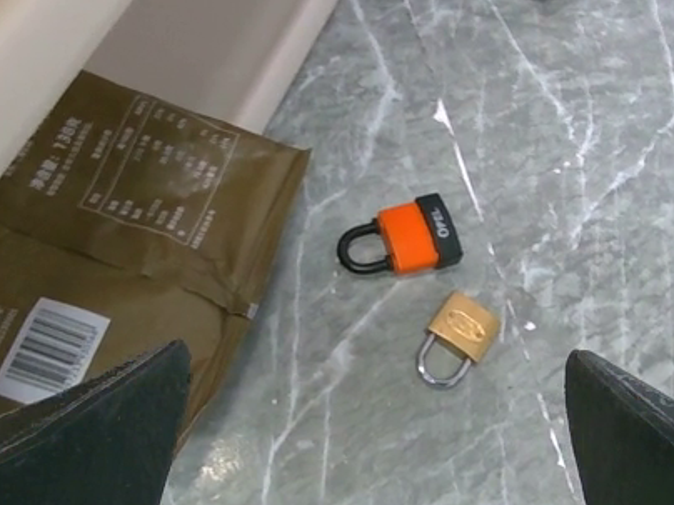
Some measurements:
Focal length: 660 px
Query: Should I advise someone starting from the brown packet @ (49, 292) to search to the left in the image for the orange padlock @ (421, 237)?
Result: No
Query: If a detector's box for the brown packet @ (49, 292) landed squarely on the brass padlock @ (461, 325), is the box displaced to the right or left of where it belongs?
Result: Right
